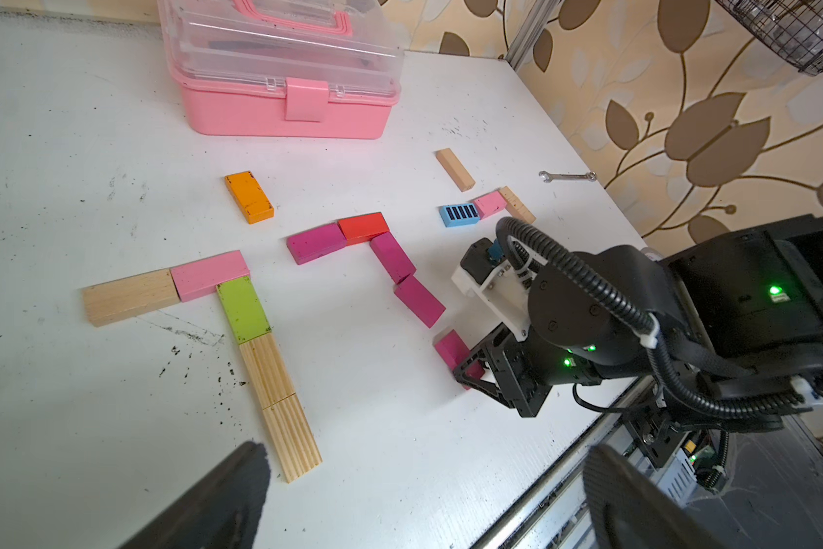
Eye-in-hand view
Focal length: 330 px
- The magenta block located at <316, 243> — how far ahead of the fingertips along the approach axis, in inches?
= 11.2
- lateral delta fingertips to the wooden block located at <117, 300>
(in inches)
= left by 10.2
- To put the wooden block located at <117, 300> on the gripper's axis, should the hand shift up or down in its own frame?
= down
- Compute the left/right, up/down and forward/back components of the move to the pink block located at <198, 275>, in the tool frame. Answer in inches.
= left by 8.4, down by 2.1 and forward by 8.3
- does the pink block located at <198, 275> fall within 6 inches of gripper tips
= no
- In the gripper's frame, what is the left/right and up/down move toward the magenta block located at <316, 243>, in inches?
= left by 4.9 and down by 2.0
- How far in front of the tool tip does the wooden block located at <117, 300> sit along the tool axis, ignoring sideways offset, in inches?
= 6.8
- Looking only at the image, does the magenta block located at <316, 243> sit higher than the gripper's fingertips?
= yes
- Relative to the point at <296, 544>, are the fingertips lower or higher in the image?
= higher
